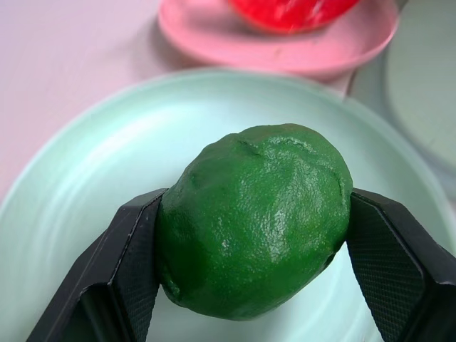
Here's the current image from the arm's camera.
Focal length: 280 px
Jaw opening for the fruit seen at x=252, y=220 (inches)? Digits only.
3
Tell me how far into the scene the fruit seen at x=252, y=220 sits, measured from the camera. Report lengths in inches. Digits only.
3
